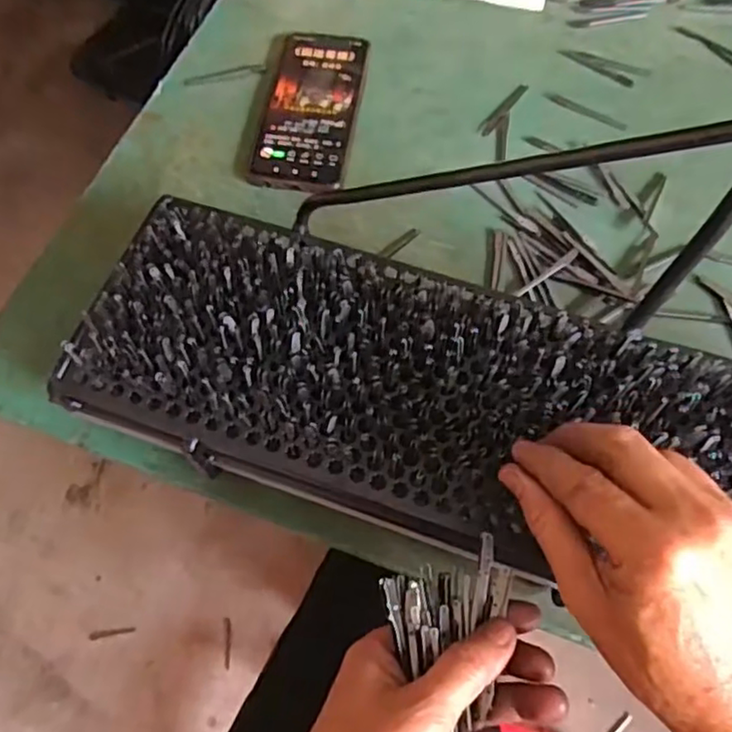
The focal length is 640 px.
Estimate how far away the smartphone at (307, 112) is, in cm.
51.4
